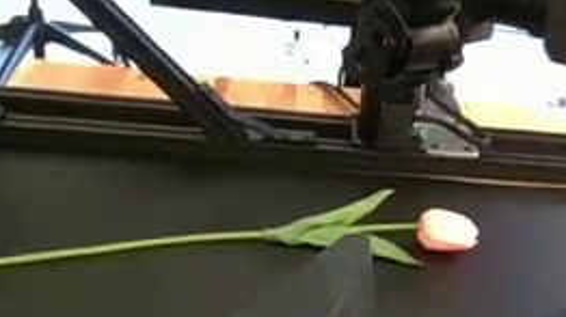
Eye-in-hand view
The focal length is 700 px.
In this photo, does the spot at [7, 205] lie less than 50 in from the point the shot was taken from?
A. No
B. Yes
B. Yes
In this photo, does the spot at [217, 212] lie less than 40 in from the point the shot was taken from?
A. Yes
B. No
A. Yes
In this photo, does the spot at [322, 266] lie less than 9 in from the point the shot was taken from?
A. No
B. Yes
B. Yes
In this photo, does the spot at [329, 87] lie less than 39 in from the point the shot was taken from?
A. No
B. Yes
B. Yes
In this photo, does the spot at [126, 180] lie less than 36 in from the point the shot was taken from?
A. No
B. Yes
B. Yes
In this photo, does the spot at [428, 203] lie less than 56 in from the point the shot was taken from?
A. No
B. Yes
B. Yes
